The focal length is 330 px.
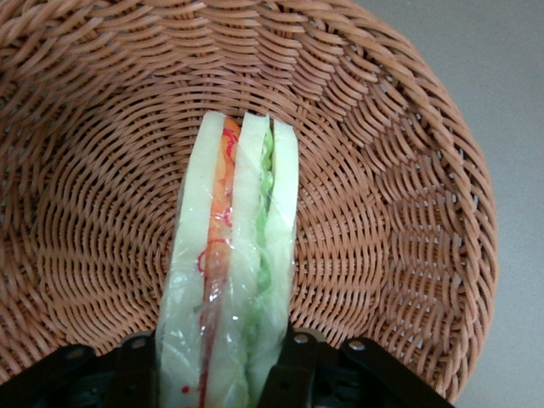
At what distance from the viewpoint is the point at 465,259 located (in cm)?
15.9

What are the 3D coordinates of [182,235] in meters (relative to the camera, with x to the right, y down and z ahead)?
(-0.036, 0.011, 0.129)

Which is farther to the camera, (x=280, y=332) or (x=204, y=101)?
(x=204, y=101)

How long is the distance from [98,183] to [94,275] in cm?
5.8

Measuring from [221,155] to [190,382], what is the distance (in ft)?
0.30

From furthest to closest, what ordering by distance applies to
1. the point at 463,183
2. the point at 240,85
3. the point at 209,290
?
1. the point at 240,85
2. the point at 463,183
3. the point at 209,290

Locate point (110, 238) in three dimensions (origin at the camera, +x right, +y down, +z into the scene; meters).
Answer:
(-0.099, 0.018, 0.197)

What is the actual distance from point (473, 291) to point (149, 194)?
18.0cm

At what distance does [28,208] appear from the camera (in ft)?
0.63

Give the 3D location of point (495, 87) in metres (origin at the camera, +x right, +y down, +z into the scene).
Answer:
(0.133, -0.073, 0.197)

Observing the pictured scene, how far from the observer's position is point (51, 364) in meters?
0.10

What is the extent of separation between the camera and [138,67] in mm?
171

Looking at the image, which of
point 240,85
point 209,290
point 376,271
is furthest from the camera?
point 376,271

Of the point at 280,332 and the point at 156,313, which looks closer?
the point at 280,332

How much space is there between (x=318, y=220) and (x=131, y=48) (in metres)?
0.13

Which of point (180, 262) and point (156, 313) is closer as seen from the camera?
point (180, 262)

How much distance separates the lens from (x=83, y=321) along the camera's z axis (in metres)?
0.21

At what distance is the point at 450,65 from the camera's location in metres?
0.20

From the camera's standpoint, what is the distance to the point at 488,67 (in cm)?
19.5

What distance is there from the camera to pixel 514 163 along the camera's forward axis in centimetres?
20.6

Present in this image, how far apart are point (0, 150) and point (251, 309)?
153 mm

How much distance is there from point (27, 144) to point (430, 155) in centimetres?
20.6

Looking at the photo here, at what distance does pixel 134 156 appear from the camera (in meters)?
0.19
